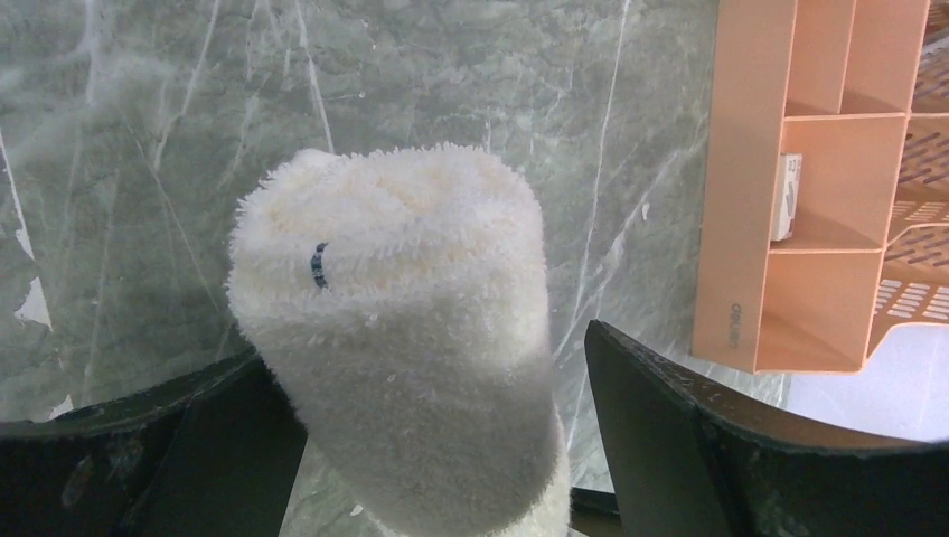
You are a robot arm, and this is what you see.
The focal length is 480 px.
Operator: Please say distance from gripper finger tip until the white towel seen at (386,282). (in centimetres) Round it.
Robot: 6 cm from the fingertips.
